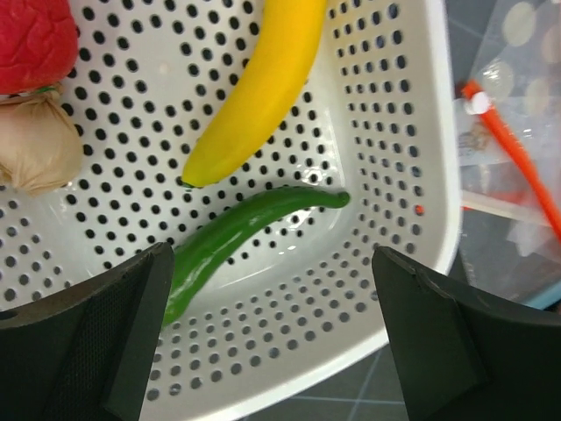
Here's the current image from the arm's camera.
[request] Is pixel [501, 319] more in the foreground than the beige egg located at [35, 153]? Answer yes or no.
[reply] Yes.
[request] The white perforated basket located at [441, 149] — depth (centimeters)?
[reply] Close to 17 centimeters.
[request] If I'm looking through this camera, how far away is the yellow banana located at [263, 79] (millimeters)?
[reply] It's about 182 millimeters away.
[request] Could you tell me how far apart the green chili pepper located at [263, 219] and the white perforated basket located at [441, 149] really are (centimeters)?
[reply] roughly 11 centimeters
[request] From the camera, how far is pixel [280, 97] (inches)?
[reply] That's 7 inches.
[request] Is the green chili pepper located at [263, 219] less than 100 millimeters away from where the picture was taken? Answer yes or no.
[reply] No.
